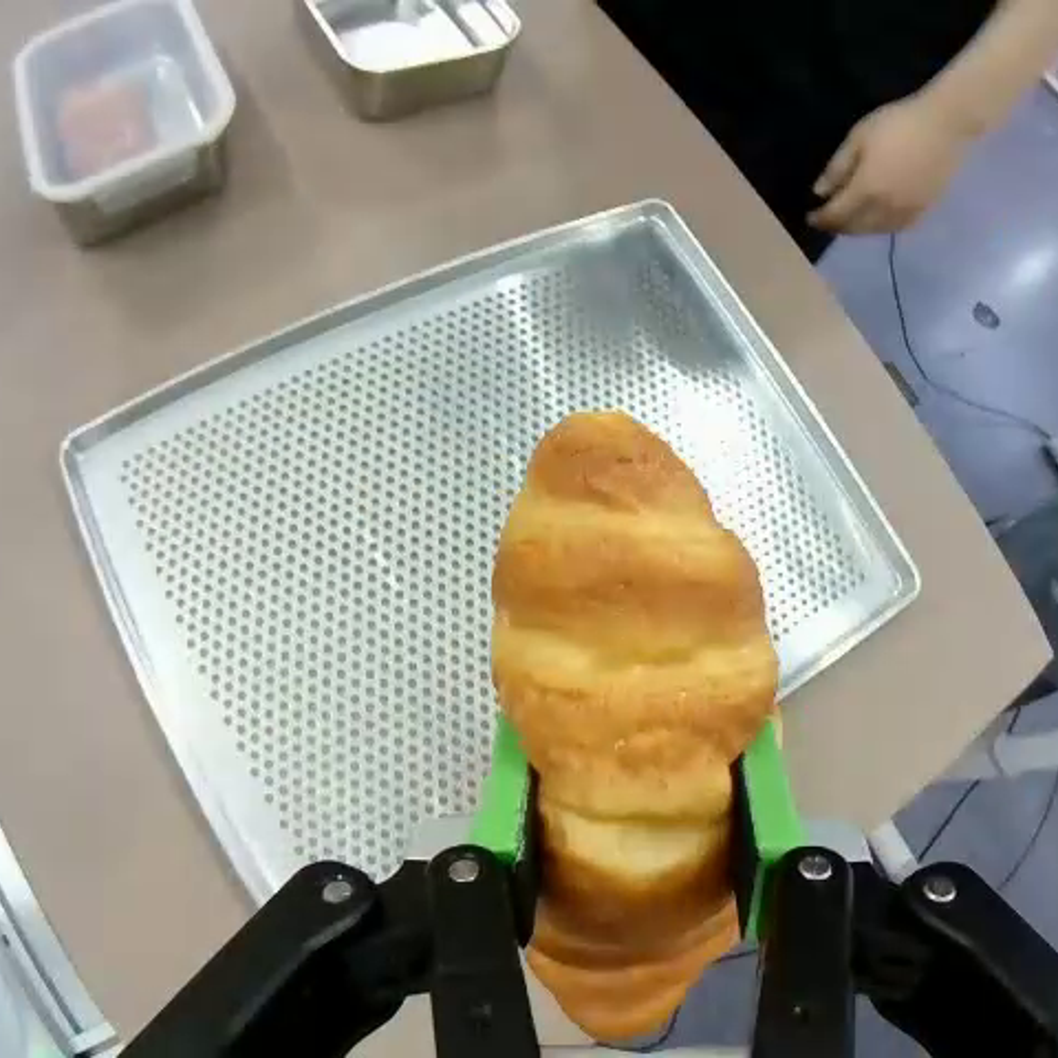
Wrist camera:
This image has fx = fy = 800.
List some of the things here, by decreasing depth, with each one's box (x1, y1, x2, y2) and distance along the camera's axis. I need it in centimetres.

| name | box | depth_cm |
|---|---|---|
| small metal pan | [300, 0, 520, 121] | 49.4 |
| clear plastic container | [13, 0, 236, 242] | 38.0 |
| perforated metal tray | [62, 203, 919, 899] | 37.8 |

